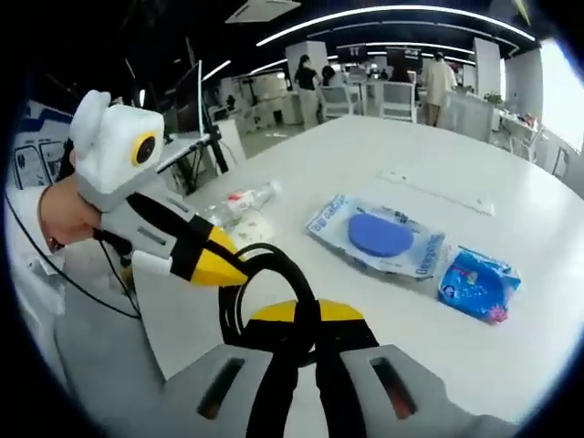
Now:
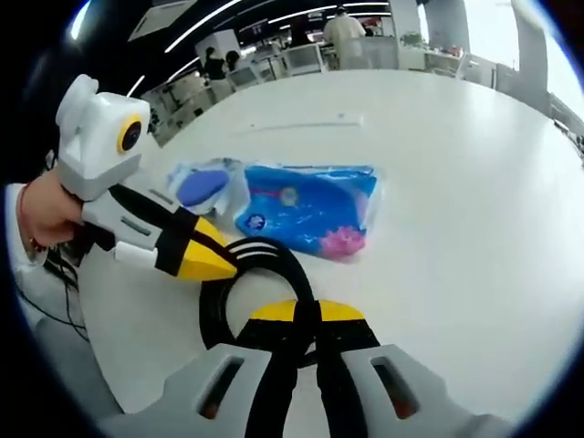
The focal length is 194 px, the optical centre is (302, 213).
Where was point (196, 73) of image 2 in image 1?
[280, 74]
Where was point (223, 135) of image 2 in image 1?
[369, 173]
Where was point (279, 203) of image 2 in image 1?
[465, 279]
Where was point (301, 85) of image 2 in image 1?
[424, 139]
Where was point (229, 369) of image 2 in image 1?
on the gripper
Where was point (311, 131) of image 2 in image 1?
[462, 211]
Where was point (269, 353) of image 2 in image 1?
on the gripper
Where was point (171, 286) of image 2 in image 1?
hidden
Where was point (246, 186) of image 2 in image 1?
[451, 261]
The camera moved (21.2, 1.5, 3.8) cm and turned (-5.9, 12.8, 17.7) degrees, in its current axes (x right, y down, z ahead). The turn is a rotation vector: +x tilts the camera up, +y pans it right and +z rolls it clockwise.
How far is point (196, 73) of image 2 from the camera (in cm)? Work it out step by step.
In image 1: (280, 74)
Lens distortion: too large to triangulate
Depth by eye ≈ 341.4 cm
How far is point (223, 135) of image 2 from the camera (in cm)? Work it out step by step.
In image 1: (369, 173)
Lens distortion: too large to triangulate
Depth by eye ≈ 41.4 cm
